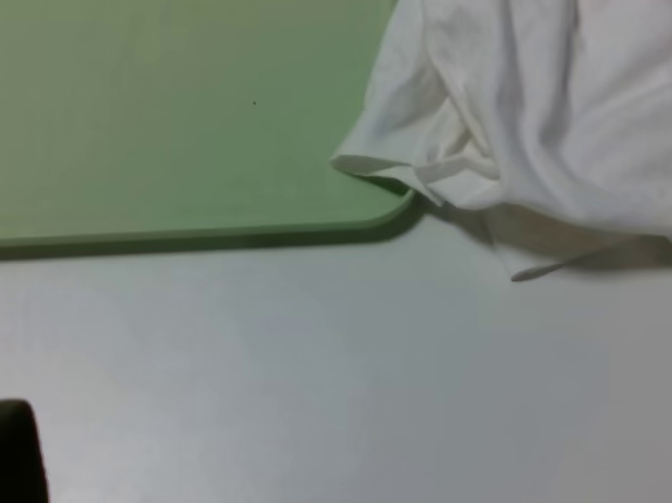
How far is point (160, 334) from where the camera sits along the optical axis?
346 mm

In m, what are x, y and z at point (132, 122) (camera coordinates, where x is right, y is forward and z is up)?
(-0.097, 0.398, 0.062)

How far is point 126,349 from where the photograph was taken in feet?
1.12

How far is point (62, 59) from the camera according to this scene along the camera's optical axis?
0.42 meters

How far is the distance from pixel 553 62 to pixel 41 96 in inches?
9.46

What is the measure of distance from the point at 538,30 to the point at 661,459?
0.28 metres

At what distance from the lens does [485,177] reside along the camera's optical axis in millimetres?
328

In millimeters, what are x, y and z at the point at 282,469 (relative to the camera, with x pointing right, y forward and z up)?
(-20, 318, -83)

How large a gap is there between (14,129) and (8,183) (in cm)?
3.1

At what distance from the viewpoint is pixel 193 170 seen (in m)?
0.39

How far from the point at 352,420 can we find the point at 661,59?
0.20m

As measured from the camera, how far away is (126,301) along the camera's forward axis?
1.160 ft

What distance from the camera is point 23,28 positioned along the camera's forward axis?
42.6 cm

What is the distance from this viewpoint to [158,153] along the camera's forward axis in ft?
1.28

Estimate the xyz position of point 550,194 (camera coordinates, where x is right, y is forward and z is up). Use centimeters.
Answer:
(8.2, 31.7, 2.2)

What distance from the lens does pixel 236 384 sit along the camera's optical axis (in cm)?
33.5

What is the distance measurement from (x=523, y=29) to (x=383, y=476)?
0.648 feet

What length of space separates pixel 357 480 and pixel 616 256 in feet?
0.50
